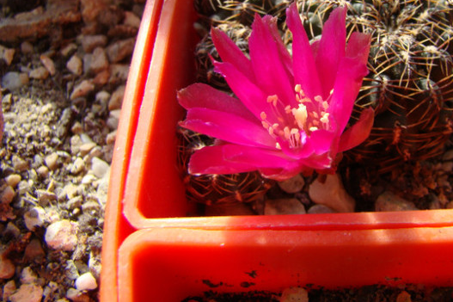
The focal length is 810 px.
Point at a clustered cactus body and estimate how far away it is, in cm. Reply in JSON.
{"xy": [377, 6], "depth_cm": 11.5}
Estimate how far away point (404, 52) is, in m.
0.110
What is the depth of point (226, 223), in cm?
10.2
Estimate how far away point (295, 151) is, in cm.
10.0
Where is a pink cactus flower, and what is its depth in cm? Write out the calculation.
Location: (281, 101)
Edges: (188, 164), (369, 49)
Size in pixels = √((369 - 188)² + (164 - 49)²) = 214 px
Physical size ≈ 2.8 cm
Depth = focal length × physical size / size in pixels = 810 × 2.8 / 214 = 10.6 cm
